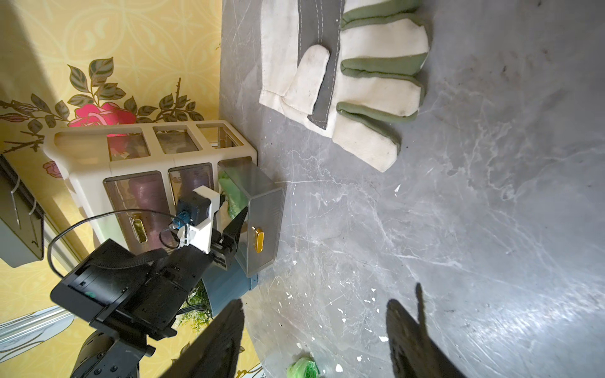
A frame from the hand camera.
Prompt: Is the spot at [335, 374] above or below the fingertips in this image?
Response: below

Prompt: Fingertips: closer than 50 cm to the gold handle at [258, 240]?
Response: yes

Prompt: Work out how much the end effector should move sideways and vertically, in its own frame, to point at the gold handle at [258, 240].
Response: left 9.0 cm, down 15.1 cm

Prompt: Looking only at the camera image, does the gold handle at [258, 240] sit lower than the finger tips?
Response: no

